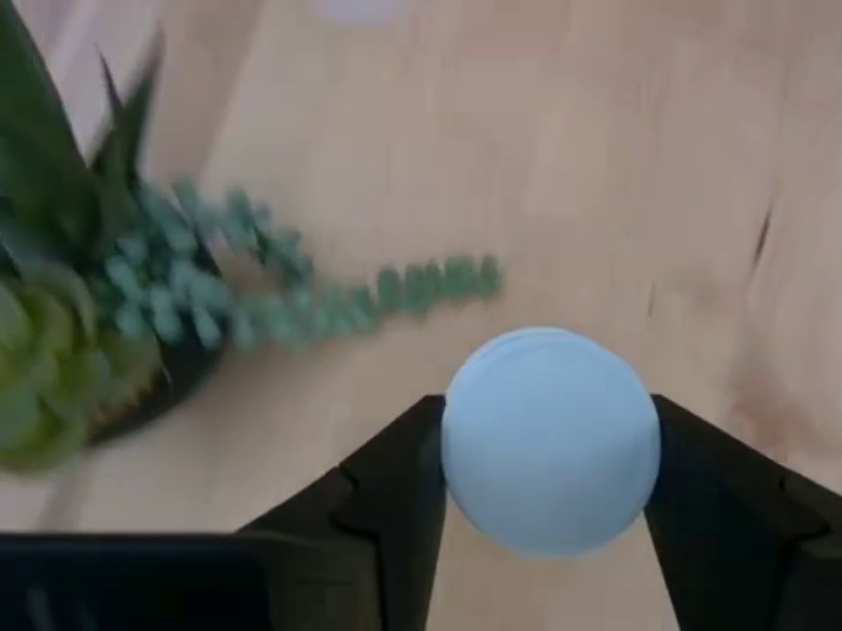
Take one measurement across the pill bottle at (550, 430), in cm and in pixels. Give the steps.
Actual size ~ 3.6 cm
Edge pixels: (550, 328), (550, 558)
Size in pixels = 558 - 328 = 230 px
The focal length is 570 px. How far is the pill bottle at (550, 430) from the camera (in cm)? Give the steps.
Depth = focal length * actual size / size in pixels = 570 * 3.6 / 230 = 8.9 cm
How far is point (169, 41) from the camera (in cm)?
25.7
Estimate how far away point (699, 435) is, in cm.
8.4
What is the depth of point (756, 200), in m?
0.230
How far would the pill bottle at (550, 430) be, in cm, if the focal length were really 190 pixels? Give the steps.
Depth = focal length * actual size / size in pixels = 190 * 3.6 / 230 = 3.0 cm
